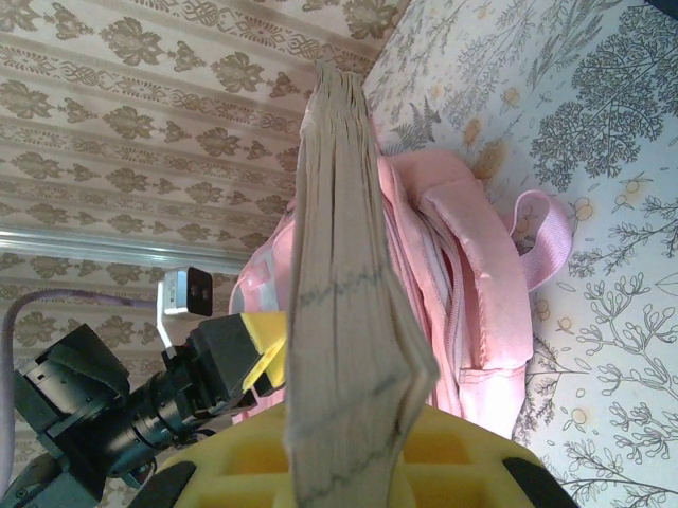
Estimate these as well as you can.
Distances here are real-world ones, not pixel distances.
(1) need distance point (462, 270) to point (636, 410)
Solution: I get 4.6 inches.
(2) Tell me the distance from the camera to point (110, 86).
Solution: Its depth is about 22.6 inches.
(3) What's the depth of point (660, 199) in this frame?
Solution: I'd estimate 8.6 inches.
(4) Need the closer of point (204, 411) and point (636, 410) to the camera.
Solution: Pretty sure it's point (636, 410).
(5) Give the 3D distance separating point (463, 74) and point (204, 411).
Solution: Estimated: 14.1 inches.
(6) Point (660, 199) from point (269, 417), distance?
Solution: ~9.4 inches
(7) How far back from the lens is point (269, 417)?
Solution: About 3.0 inches.
